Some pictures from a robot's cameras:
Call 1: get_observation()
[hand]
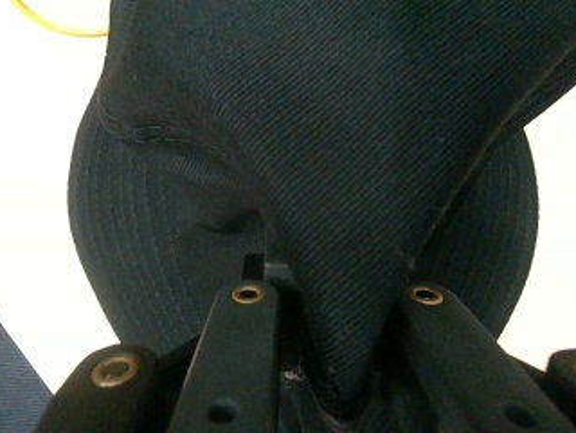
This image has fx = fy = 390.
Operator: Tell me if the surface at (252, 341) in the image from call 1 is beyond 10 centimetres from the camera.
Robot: No
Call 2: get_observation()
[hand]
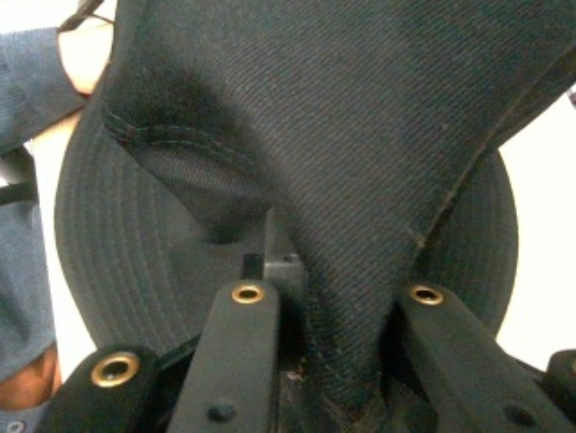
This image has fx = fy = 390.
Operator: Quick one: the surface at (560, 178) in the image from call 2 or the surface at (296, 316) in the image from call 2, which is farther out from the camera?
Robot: The surface at (560, 178) in the image from call 2
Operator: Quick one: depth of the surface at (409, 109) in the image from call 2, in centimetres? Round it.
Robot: 7 centimetres
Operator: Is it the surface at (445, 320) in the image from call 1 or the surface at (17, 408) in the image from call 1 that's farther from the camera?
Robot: The surface at (17, 408) in the image from call 1
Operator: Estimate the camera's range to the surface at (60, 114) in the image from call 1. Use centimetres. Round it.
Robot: 28 centimetres
